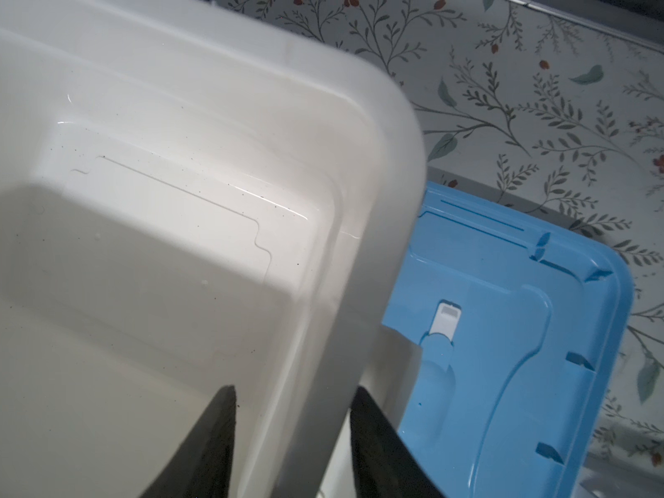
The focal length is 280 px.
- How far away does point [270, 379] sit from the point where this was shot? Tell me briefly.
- Maybe 20.2 cm.
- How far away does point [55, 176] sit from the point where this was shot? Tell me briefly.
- Maybe 23.0 cm.
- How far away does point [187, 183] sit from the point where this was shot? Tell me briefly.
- Maybe 23.4 cm.
